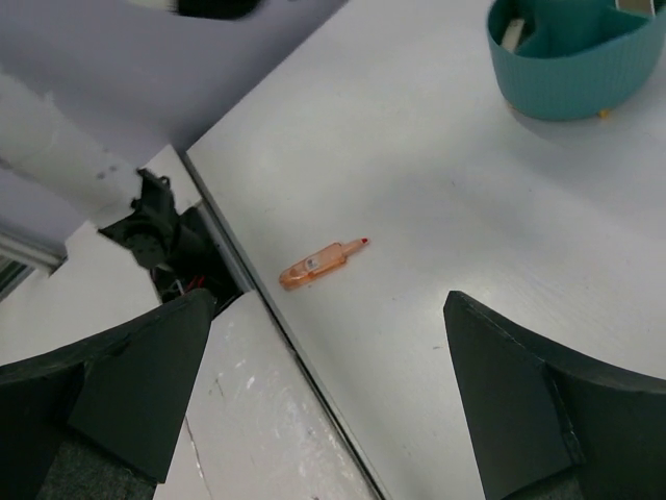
Not the pixel distance, the real one: how far is the point at x=353, y=201 from the point at x=394, y=155? Reply in plain English.
Answer:
7.5 centimeters
Not the pixel distance, the real one: how far is the point at x=359, y=425 from the point at x=443, y=180? Reply in plain English.
Answer:
26.5 centimeters
Not the pixel distance, the real one: how far is the point at x=636, y=128 from the point at x=152, y=181? Reply in plain English.
Answer:
50.0 centimeters
How much distance separates the camera from the point at x=443, y=180? Reply in plain English.
Answer:
The depth is 44.7 centimeters.
What's the z-distance of the point at x=353, y=201 from the camera? Reply in plain English.
Answer:
About 49.2 centimeters.
distance from camera to the point at x=359, y=425? Reply in plain English.
Answer:
Around 37.2 centimeters.
Would you say the point at x=394, y=155 is behind the point at x=636, y=128, depth-wise, from the camera's view? (yes/no)
Answer:
yes
What is the distance between the camera and the point at x=309, y=333? Reply in plain English.
Answer:
Maybe 43.8 centimeters.
